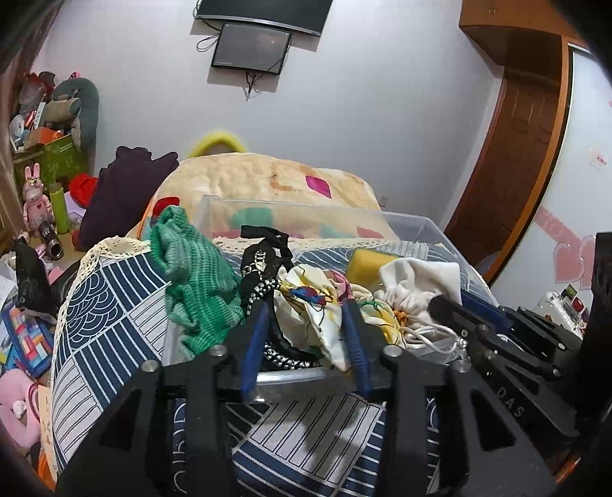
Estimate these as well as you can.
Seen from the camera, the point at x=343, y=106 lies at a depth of 131 centimetres.
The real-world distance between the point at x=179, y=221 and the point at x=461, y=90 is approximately 226 centimetres.
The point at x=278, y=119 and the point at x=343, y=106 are 43 centimetres apart.
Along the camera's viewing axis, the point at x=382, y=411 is 14 centimetres out.
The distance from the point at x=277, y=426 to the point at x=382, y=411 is 8 centimetres.
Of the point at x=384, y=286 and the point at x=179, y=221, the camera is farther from the point at x=384, y=286.
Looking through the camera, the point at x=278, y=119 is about 128 centimetres away.
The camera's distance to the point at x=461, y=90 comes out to 133 centimetres.
